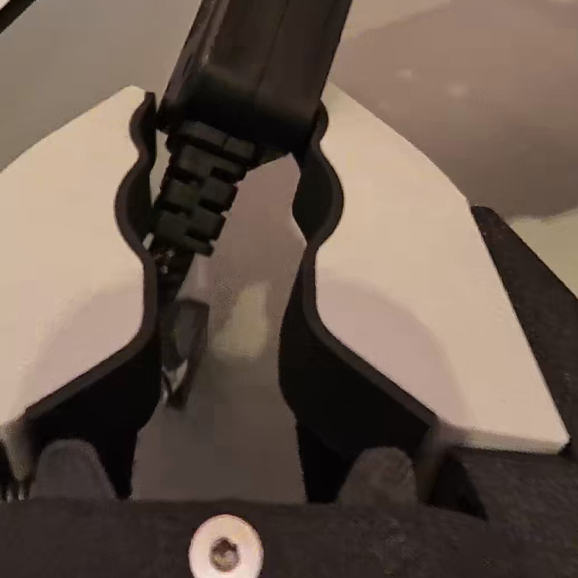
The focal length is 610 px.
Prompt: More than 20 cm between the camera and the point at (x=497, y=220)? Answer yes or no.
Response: No.

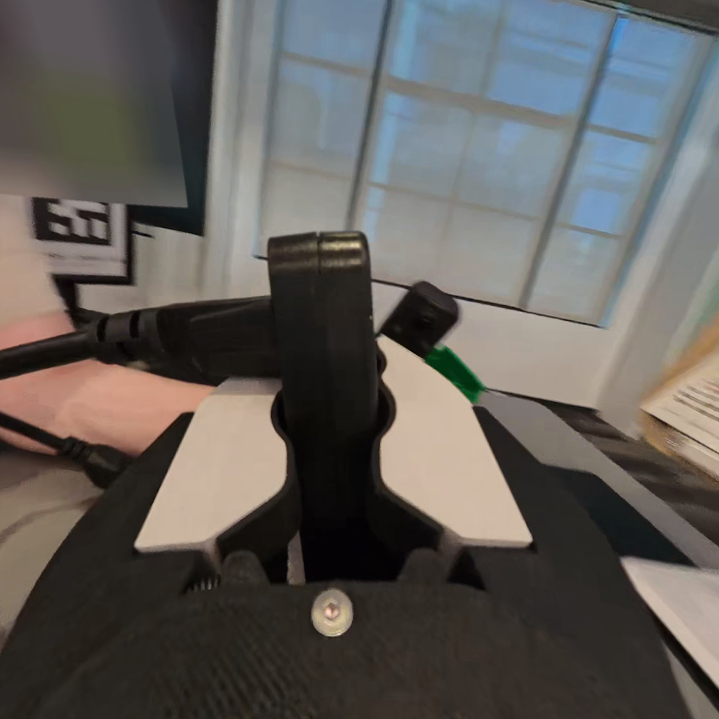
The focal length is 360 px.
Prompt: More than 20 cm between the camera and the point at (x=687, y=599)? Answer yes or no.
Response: Yes.

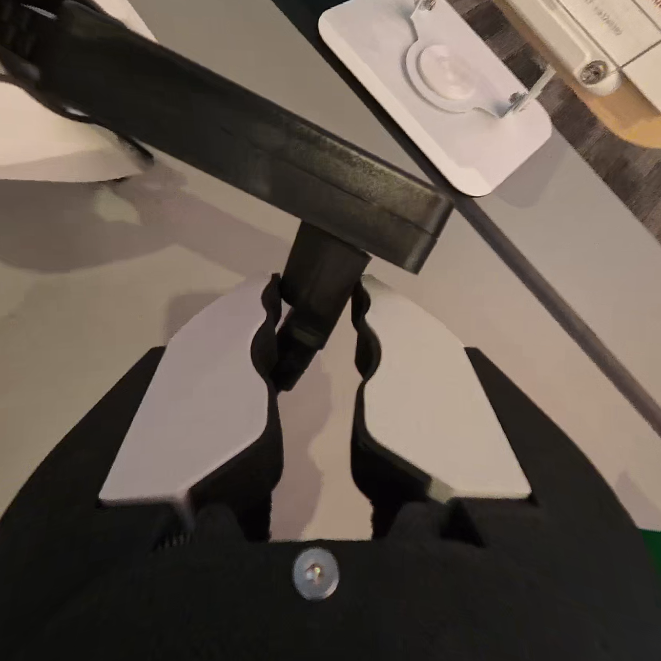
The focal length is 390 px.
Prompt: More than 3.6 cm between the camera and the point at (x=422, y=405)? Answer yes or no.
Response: Yes.

